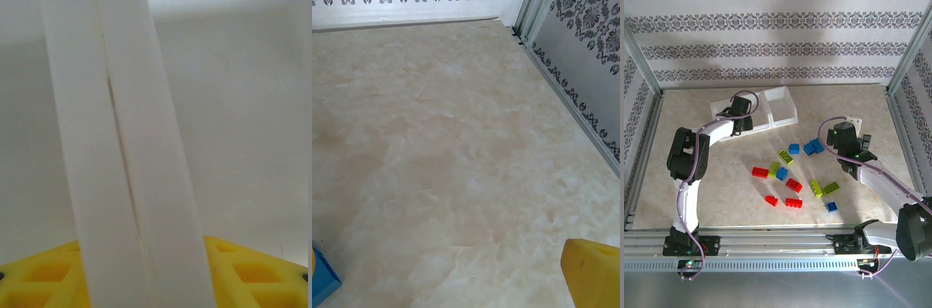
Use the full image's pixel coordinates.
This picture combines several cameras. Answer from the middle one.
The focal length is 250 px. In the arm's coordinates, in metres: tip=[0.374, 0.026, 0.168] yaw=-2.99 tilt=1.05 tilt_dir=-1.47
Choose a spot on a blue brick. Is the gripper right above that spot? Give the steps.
Blue brick: at (322, 276)
Spot straight below the gripper: (423, 295)
Error right in the image ≈ -0.083 m
Error up in the image ≈ 0.011 m
Image right, in the arm's axes = (cos(yaw), sin(yaw)) = (cos(-2.99), sin(-2.99)) = (-0.989, -0.151)
Image up, in the arm's axes = (-sin(yaw), cos(yaw)) = (0.151, -0.989)
Move = error right × image right + error up × image up = -0.083 × (-0.989, -0.151) + 0.011 × (0.151, -0.989) = (0.084, 0.002) m
Goal = tip + move = (0.374, 0.026) + (0.084, 0.002) = (0.458, 0.028) m
Length of the move = √(0.084² + 0.002²) = 0.084 m
Lined up (within 0.02 m)? 0.084 ≥ 0.02, so no
